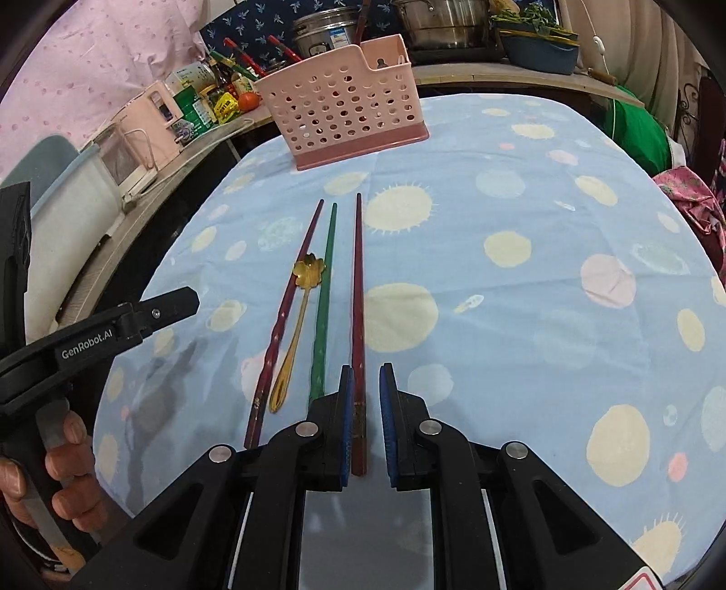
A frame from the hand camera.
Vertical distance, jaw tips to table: 2.4 centimetres
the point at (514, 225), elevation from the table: 0.0 centimetres
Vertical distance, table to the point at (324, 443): 6.7 centimetres
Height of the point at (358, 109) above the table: 5.9 centimetres
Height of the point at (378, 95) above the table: 7.1 centimetres
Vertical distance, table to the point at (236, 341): 0.0 centimetres
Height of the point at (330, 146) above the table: 2.0 centimetres
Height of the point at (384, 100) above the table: 6.2 centimetres
